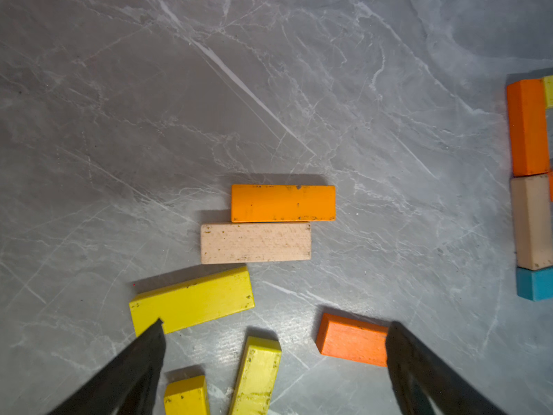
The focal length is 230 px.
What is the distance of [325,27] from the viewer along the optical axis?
0.670ft

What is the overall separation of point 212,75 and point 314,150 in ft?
0.34

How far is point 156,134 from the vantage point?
0.18 metres

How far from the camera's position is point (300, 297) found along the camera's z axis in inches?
8.21

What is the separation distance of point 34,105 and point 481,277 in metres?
0.42

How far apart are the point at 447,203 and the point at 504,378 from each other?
19.0 centimetres

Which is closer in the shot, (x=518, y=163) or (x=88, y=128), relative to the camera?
(x=88, y=128)

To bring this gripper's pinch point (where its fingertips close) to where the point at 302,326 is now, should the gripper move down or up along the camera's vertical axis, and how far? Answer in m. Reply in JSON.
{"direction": "down", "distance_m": 0.051}

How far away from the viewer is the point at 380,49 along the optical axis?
214 millimetres

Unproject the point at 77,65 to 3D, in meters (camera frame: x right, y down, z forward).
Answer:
(-0.149, -0.099, 0.173)

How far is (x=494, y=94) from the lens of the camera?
23.8 centimetres

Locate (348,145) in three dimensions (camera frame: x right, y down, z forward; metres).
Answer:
(0.066, -0.053, 0.210)

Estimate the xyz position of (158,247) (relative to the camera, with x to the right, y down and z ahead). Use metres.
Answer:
(-0.095, 0.030, 0.188)

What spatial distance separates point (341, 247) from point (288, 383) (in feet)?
0.41

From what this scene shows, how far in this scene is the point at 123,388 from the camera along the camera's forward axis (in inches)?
2.61

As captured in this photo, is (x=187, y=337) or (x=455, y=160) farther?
(x=455, y=160)

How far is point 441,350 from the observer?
0.770 ft

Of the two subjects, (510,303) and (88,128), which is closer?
(88,128)

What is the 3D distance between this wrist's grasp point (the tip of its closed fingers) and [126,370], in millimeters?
52

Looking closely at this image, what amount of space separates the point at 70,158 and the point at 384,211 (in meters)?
0.26

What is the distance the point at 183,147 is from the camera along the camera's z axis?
0.19m

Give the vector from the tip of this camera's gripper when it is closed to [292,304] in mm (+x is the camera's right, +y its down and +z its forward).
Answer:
(13, 32, 112)

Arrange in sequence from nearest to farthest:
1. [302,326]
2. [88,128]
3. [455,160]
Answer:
1. [88,128]
2. [302,326]
3. [455,160]

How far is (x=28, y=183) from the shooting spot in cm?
17.0

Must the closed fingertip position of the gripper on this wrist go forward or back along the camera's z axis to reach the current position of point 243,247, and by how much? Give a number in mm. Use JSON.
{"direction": "forward", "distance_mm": 90}

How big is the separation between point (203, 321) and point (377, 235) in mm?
166

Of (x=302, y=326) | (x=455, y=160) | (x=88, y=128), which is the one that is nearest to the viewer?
(x=88, y=128)
